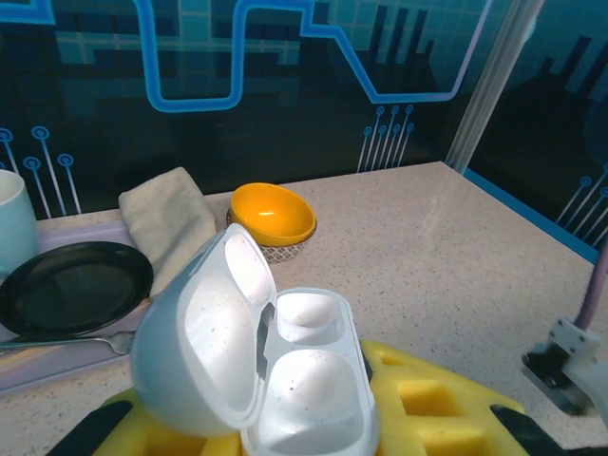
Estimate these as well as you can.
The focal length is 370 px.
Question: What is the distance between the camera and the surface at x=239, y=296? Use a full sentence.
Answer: The distance between the lens and the surface at x=239, y=296 is 7.4 centimeters.

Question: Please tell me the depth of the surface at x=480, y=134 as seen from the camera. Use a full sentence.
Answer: The surface at x=480, y=134 appears at a camera distance of 81.8 centimeters.

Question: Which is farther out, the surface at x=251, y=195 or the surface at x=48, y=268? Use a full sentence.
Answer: Given the surface at x=251, y=195 and the surface at x=48, y=268, the farther one from the lens is the surface at x=251, y=195.

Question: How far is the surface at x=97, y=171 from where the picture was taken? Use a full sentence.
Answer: The z-distance from the camera to the surface at x=97, y=171 is 51.1 centimeters.

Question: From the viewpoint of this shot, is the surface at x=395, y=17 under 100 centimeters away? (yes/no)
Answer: yes

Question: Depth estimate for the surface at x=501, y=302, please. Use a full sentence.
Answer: The camera sees the surface at x=501, y=302 at a depth of 51.0 centimeters.

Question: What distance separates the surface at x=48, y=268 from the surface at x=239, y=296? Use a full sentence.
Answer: The actual distance between the surface at x=48, y=268 and the surface at x=239, y=296 is close to 43.8 centimeters.

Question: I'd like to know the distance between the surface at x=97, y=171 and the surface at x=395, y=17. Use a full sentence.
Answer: Measured in 3D, the distance from the surface at x=97, y=171 to the surface at x=395, y=17 is 51.5 centimeters.

